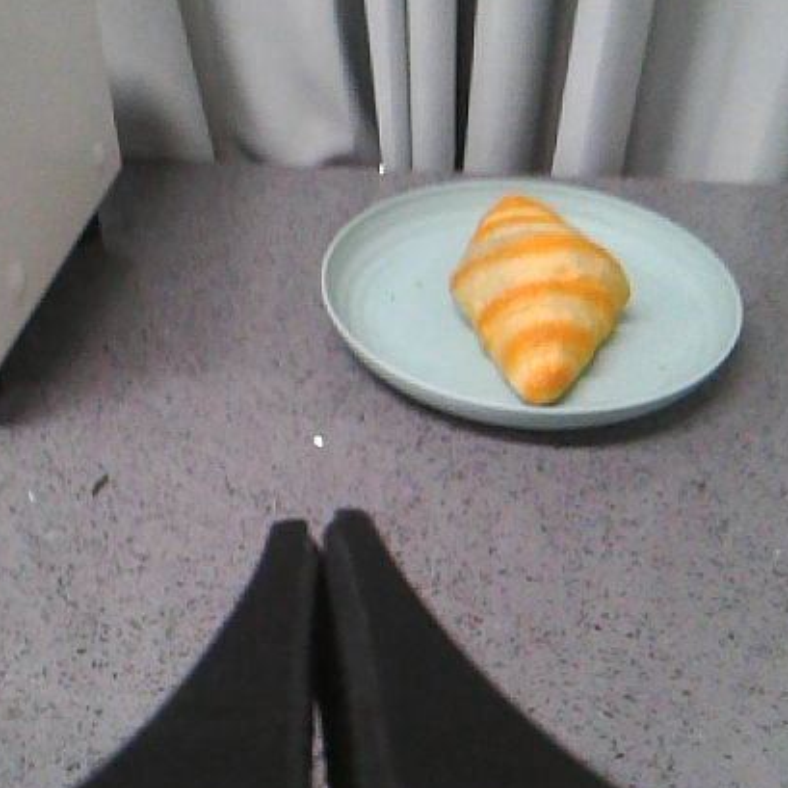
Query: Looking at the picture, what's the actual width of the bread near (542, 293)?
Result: 3.1 in
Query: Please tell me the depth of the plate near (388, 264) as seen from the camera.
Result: 20.4 in
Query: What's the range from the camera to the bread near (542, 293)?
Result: 17.1 in
